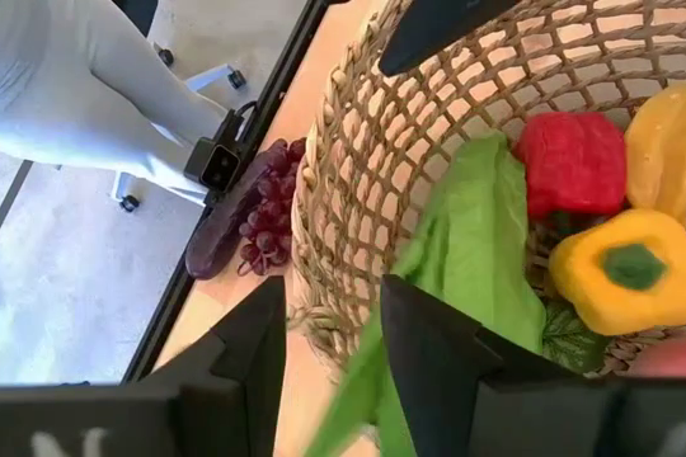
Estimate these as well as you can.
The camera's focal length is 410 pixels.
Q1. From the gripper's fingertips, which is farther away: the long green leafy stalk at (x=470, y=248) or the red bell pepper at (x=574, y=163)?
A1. red bell pepper

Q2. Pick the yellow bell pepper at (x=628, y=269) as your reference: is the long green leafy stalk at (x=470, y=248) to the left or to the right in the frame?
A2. left

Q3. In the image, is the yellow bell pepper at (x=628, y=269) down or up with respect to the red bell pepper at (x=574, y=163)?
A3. down

